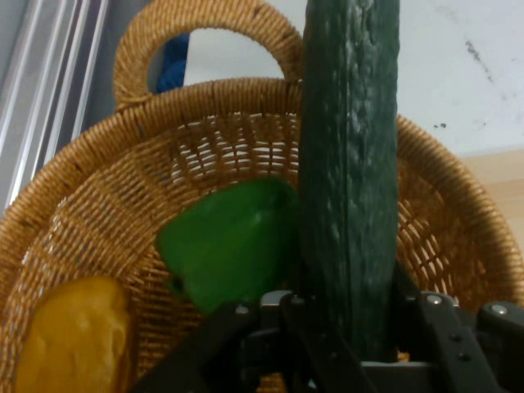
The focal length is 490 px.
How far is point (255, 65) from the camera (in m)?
0.387
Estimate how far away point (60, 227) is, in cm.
27.6
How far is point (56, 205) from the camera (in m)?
0.272
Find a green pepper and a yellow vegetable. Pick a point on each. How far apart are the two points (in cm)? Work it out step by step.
Green pepper: at (230, 249), depth ≈ 22.4 cm
Yellow vegetable: at (79, 348), depth ≈ 23.8 cm
Offset in the image plane ≈ 8.7 cm
Depth offset = 23.8 - 22.4 = 1.4 cm
Straight-line distance = √(offset in the image plane² + depth offset²) = √(8.7² + 1.4²) = 8.8 cm
